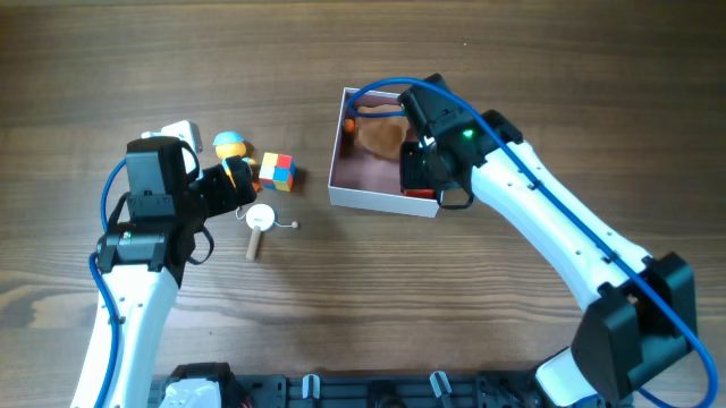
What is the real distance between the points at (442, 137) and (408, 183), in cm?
17.0
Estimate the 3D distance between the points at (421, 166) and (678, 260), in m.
0.348
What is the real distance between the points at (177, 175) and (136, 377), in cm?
22.9
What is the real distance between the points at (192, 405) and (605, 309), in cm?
46.7
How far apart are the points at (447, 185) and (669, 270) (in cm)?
34.2
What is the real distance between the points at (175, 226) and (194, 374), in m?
0.243
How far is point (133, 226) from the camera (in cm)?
53.7
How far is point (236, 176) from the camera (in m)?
0.703
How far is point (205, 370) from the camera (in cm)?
69.5
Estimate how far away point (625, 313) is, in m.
0.410
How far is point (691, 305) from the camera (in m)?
0.433
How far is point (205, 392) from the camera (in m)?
0.646
